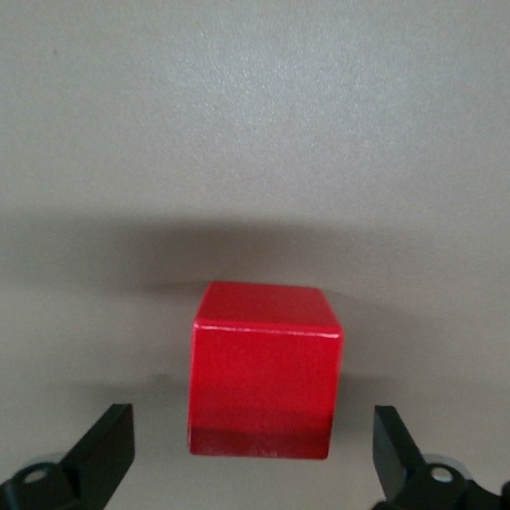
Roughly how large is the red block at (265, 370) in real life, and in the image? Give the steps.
True span ≈ 6.0 cm
Endpoints: (261, 456), (270, 285)
Span in pixels = sqrt((270 - 261)^2 + (456 - 285)^2) = 171 px
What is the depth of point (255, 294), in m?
0.150
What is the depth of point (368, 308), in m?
0.173
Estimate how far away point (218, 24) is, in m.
0.147
